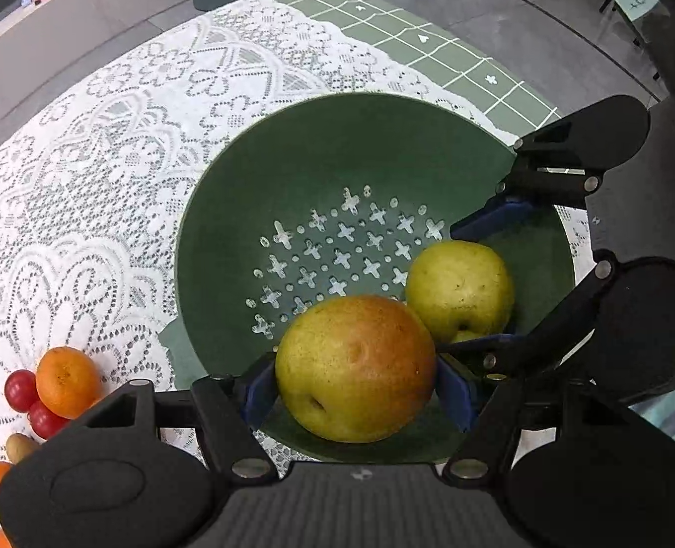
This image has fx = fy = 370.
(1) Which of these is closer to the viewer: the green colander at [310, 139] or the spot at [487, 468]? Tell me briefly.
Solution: It looks like the spot at [487, 468] is nearer.
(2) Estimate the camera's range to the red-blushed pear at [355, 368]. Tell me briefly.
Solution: Looks like 111 millimetres.
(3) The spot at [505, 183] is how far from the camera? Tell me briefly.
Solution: About 176 millimetres from the camera.
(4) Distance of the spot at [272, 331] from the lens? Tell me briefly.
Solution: I'd say 221 millimetres.
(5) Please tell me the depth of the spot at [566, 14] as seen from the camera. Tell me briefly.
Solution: Roughly 1381 millimetres from the viewpoint.
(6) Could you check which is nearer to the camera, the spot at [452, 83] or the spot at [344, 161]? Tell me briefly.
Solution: The spot at [344, 161] is in front.
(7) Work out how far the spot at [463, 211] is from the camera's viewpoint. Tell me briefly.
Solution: About 229 millimetres from the camera.
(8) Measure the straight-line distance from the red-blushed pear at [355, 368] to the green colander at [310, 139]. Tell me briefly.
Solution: I'd say 143 millimetres.
